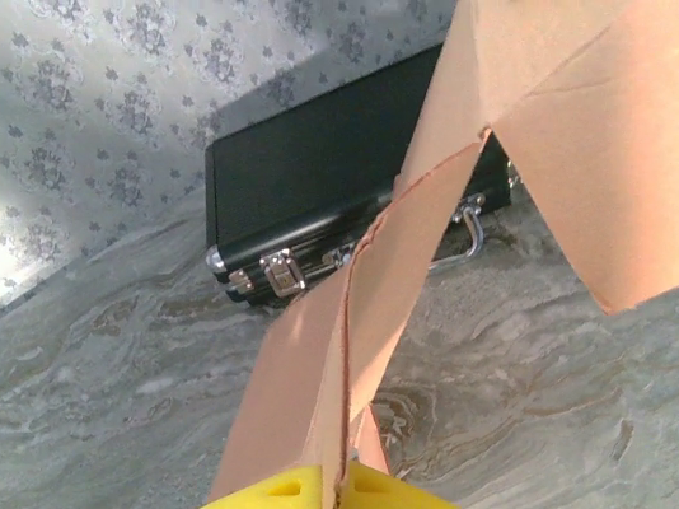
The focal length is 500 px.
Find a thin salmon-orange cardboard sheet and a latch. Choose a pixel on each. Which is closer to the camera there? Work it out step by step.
Thin salmon-orange cardboard sheet: pixel (593, 89), depth ~ 8.4 cm
Latch: pixel (281, 270), depth ~ 38.0 cm
Depths: 8.4 < 38.0
Closer to the camera: thin salmon-orange cardboard sheet
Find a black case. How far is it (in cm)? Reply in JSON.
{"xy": [299, 183], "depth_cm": 40.3}
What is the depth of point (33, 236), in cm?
56.7
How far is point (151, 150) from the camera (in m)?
0.590
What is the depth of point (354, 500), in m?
0.075
